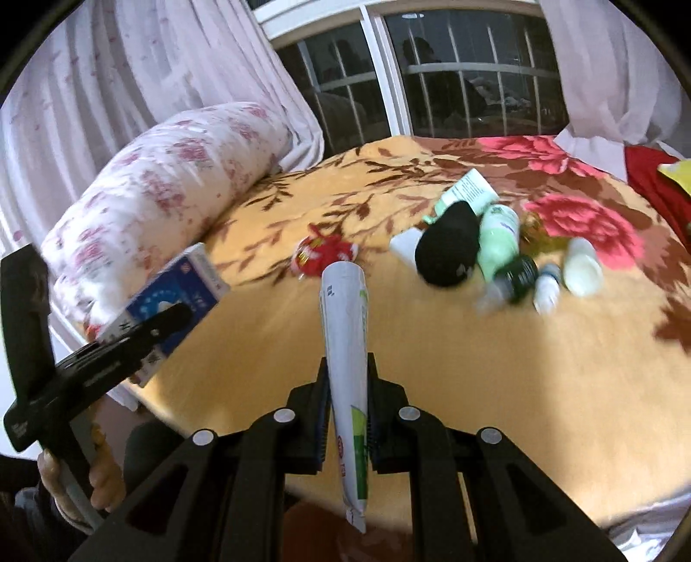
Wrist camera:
The real-world distance between the black cap @ (449, 251) and the white tube @ (346, 329) is approximately 14.4 centimetres.
From the viewpoint of this photo, the yellow blanket @ (475, 368) is 15.0 centimetres away.
Along the camera's viewing axis, the white tube @ (346, 329) is 10.6 centimetres out.
Along the camera's viewing axis, the black cap @ (449, 251) is 21.0 centimetres out.
From the look of it, the red knitted pouch @ (322, 255) is 27.4 centimetres from the camera.
The estimated depth of the point at (411, 222) from the camera is 33.2 centimetres.
Measured from the camera, the point at (144, 348) is 13.0 centimetres away.
Relative to the camera, the point at (223, 266) sits at a depth of 36.8 centimetres.
